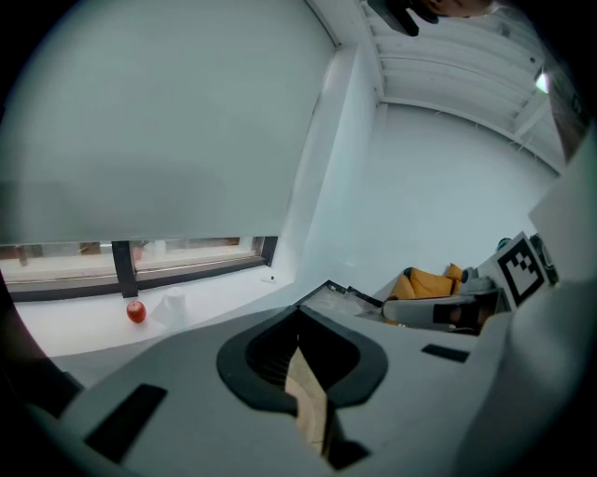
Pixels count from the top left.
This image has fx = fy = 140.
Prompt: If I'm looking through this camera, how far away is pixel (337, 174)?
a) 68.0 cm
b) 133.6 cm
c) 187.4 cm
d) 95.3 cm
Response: d

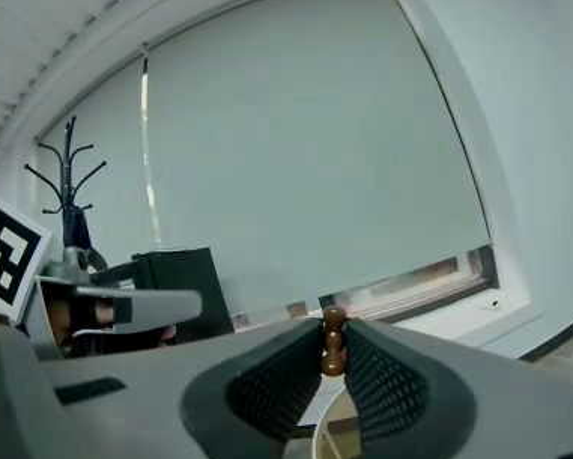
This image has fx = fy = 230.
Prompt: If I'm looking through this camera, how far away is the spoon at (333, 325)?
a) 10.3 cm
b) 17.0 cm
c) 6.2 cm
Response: a

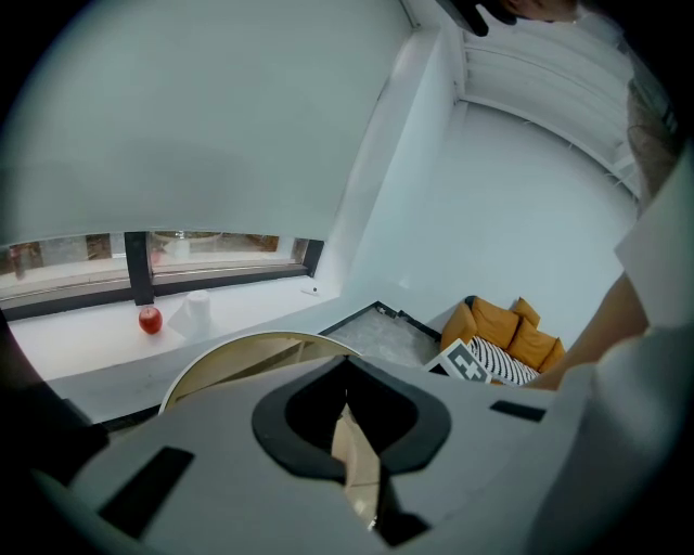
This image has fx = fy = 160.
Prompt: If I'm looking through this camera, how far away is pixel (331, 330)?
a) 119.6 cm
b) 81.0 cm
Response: a

